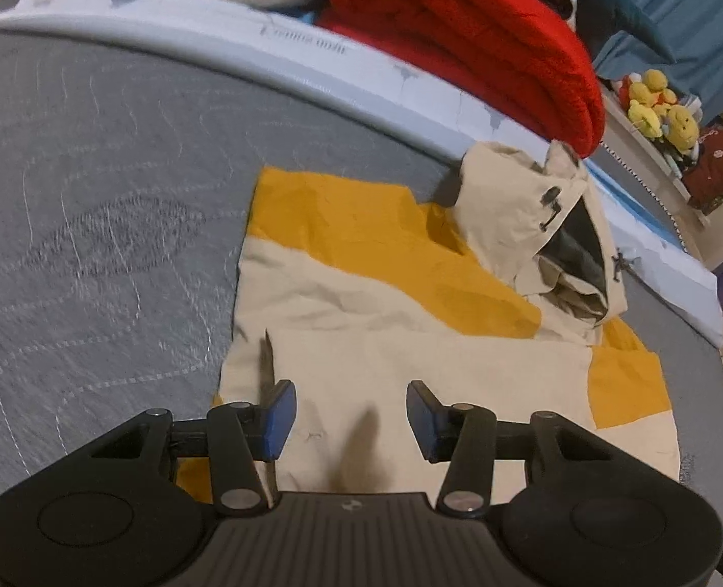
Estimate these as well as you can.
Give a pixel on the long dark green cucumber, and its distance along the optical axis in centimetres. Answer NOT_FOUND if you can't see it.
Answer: NOT_FOUND
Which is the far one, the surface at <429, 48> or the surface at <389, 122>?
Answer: The surface at <429, 48>.
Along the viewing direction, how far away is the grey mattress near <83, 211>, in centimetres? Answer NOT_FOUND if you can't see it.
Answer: 23.0 centimetres.
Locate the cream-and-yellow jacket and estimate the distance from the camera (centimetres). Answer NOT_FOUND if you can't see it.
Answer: <415, 364>, 25.3 centimetres
